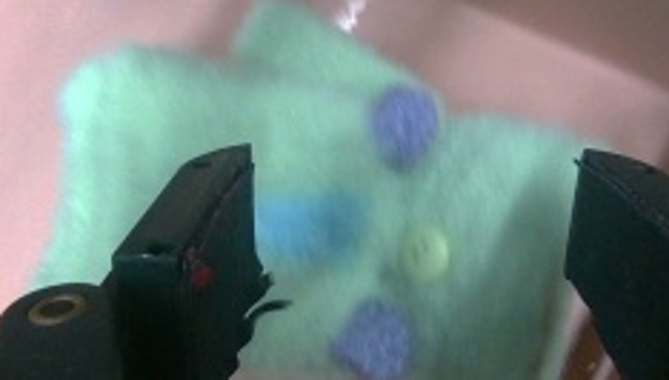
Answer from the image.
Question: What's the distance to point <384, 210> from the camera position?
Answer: 10.9 cm.

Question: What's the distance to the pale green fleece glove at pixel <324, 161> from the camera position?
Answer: 10.9 cm.

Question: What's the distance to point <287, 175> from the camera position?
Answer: 10.9 cm.

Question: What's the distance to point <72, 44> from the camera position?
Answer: 19.4 cm.

